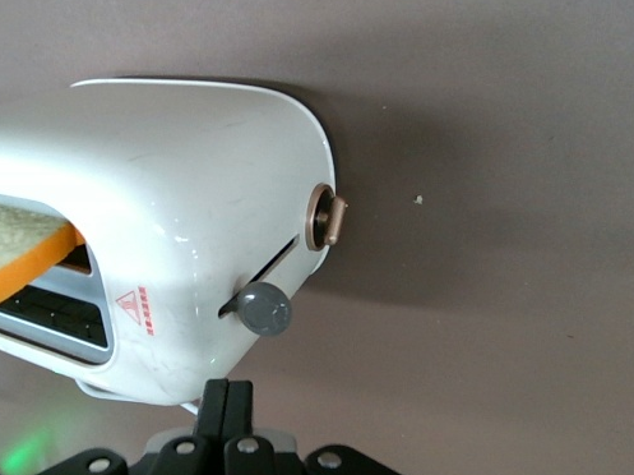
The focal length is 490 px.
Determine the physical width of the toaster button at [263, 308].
2.6 cm
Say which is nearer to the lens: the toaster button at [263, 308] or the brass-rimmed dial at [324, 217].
the toaster button
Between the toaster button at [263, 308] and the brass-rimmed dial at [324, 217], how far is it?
10.0 cm
